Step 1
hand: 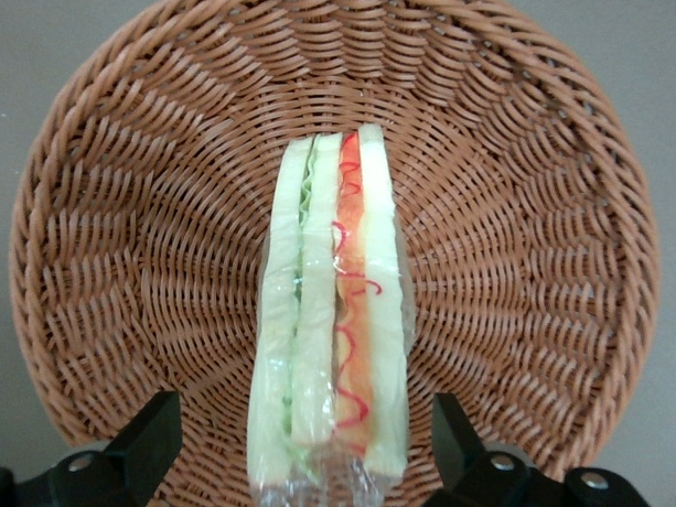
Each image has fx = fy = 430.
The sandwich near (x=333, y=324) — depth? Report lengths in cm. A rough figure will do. Looks like 14 centimeters.
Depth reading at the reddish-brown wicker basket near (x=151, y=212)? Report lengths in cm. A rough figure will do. It's 23 centimeters away.
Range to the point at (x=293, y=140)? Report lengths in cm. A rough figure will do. Its depth is about 21 centimeters.
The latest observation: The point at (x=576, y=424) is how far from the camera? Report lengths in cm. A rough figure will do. 20 centimeters.
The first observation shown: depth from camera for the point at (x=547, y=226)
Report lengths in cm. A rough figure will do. Looks like 21 centimeters.
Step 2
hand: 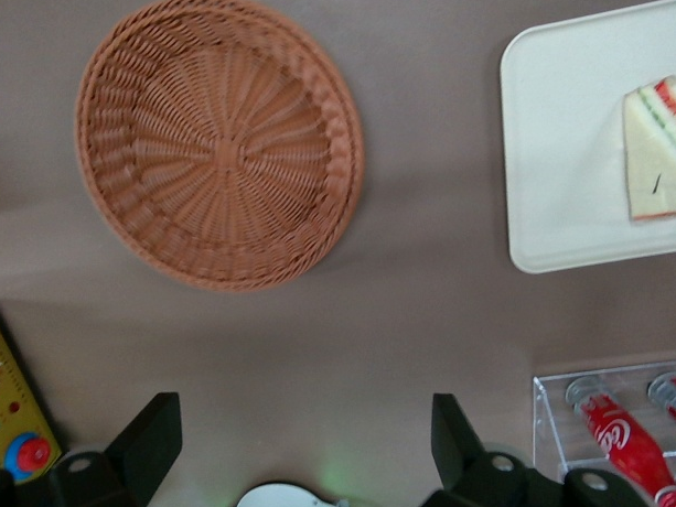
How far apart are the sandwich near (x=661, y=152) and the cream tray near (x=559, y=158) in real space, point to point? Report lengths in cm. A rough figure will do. The distance is about 10 centimeters.
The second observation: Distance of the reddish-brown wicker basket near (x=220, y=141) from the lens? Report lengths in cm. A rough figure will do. Estimated at 47 centimeters.
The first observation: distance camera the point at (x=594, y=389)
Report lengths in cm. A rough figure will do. I'd estimate 20 centimeters.
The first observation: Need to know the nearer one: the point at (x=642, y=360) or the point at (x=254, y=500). Looks like the point at (x=254, y=500).
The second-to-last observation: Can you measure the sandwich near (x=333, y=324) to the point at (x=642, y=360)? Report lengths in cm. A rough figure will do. About 15 centimeters.
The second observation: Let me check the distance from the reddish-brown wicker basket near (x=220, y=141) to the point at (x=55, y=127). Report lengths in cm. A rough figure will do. The distance is about 19 centimeters.
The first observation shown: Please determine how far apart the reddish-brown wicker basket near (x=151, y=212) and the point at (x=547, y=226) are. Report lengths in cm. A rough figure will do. Just about 21 centimeters.
